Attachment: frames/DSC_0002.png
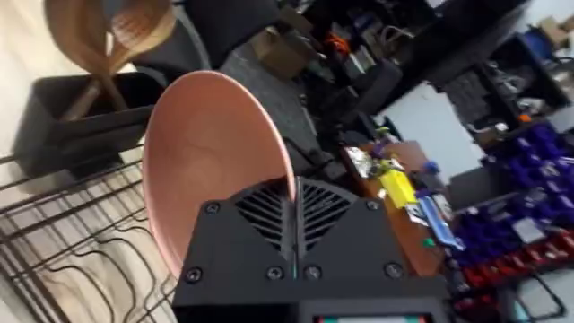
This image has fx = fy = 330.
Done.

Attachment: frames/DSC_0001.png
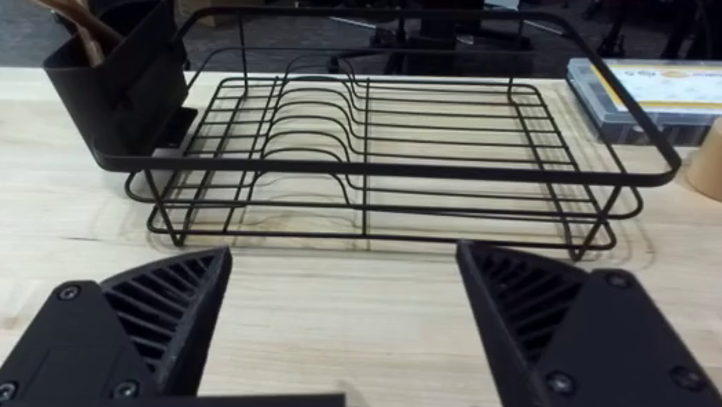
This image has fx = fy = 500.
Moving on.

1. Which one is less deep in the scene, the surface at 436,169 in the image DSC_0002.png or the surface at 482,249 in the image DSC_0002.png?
the surface at 436,169 in the image DSC_0002.png
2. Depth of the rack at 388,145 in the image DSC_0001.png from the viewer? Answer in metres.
0.5 m
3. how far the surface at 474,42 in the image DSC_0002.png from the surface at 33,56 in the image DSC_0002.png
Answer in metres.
2.9 m
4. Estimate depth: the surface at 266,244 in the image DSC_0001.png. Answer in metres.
0.4 m
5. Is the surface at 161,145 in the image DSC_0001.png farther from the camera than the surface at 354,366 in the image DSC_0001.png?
yes
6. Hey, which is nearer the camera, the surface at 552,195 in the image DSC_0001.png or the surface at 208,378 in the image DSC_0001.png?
the surface at 208,378 in the image DSC_0001.png
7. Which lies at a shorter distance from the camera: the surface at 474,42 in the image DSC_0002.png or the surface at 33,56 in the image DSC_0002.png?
the surface at 33,56 in the image DSC_0002.png
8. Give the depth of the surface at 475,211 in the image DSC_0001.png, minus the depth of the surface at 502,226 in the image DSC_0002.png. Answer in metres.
-2.1 m
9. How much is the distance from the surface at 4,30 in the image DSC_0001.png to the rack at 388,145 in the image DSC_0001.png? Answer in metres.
3.1 m
